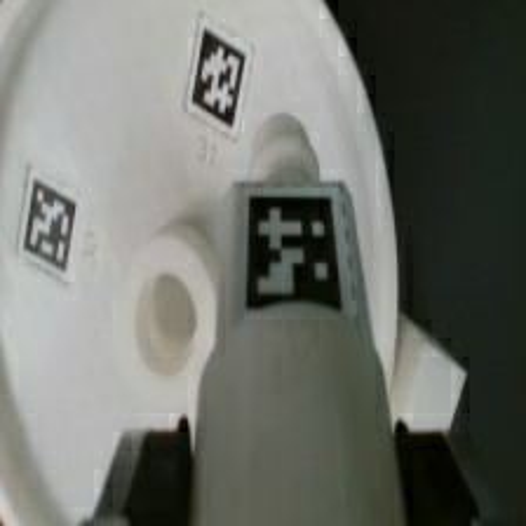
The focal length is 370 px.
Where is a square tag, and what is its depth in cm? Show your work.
Position in the image: (221, 62)
Endpoints: (190, 71), (248, 81)
Size in the image = √((248 - 190)² + (81 - 71)²) = 59 px
True size ≈ 2.7 cm
Distance from the camera = focal length · true size / size in the image = 370 · 2.7 / 59 = 16.9 cm
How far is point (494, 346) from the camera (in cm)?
19.1
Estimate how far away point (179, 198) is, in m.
0.179
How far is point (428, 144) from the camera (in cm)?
18.1
